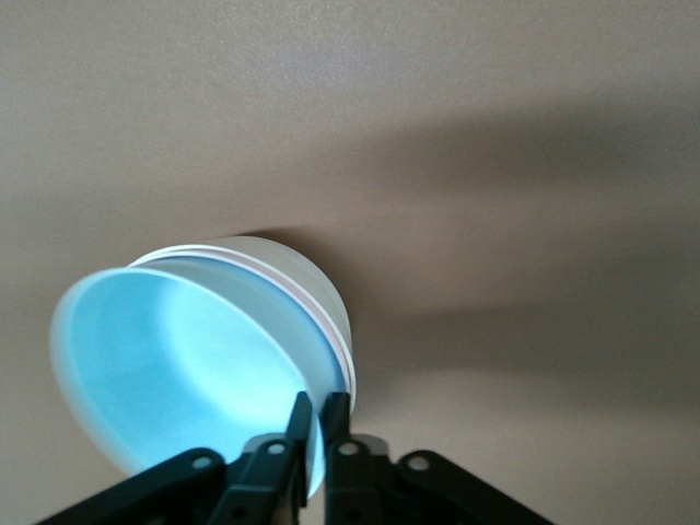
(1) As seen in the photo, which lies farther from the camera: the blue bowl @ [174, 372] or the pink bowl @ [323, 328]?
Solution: the blue bowl
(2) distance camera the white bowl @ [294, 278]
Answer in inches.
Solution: 6.7in
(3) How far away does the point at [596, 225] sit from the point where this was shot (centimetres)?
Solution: 17.9cm
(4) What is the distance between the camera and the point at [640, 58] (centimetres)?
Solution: 15.4cm
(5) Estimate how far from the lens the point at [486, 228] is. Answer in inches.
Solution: 7.4in
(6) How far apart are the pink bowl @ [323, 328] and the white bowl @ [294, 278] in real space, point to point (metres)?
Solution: 0.024m
